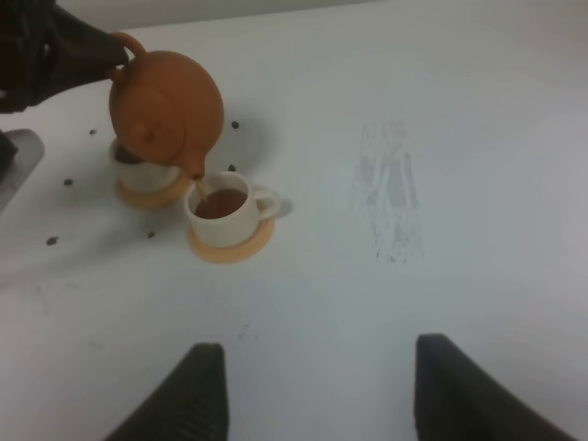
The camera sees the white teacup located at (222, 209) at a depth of 454 millimetres.
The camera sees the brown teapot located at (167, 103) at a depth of 362 millimetres.
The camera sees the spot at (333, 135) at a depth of 531 millimetres.
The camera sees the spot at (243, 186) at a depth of 451 millimetres.
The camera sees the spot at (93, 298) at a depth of 441 millimetres.
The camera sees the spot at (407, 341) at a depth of 381 millimetres.
